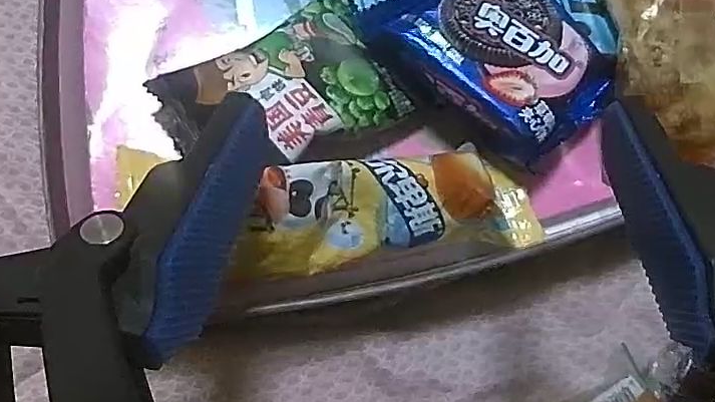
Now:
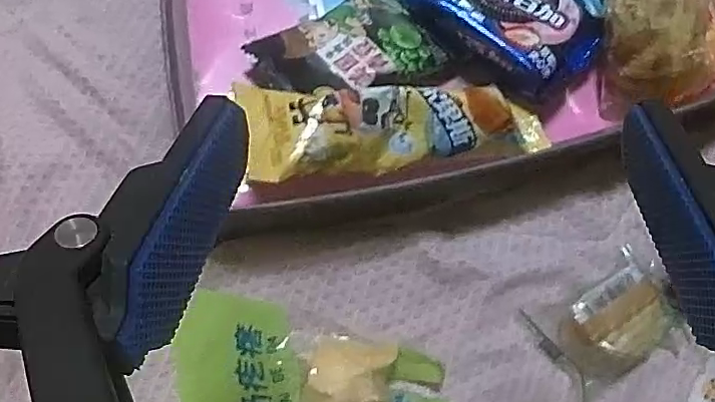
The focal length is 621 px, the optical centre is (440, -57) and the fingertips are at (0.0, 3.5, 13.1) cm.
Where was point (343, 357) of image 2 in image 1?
out of view
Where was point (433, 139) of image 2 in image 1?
[386, 230]
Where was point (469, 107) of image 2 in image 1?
[437, 187]
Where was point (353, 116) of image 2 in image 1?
[276, 207]
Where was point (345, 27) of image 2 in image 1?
[277, 65]
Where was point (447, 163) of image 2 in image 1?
[404, 261]
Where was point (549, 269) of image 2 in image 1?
[528, 376]
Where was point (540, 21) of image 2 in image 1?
[536, 65]
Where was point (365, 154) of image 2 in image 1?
[292, 254]
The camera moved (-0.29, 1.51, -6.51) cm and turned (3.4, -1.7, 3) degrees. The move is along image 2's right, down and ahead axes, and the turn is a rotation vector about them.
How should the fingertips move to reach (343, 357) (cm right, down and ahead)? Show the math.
Match in image 1: out of view, so can't triangulate
Depth by eye ≈ 16.2 cm
Right of the camera ≈ -3.1 cm
Down from the camera ≈ 13.0 cm
From the fingertips = (right, down, depth) − fingertips = (-3.1, 13.0, 16.2) − (0.0, 3.5, 13.1) = (-3.1, 9.5, 3.1) cm
Between the fingers? no
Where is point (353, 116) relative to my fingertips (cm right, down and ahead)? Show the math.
Match in image 1: (276, 207)
Lens distortion: too large to triangulate
Depth by eye ≈ 19.5 cm
Right of the camera ≈ -2.8 cm
Down from the camera ≈ 5.6 cm
From the fingertips = (right, down, depth) − fingertips = (-2.8, 5.6, 19.5) − (0.0, 3.5, 13.1) = (-2.8, 2.1, 6.4) cm
Between the fingers? no
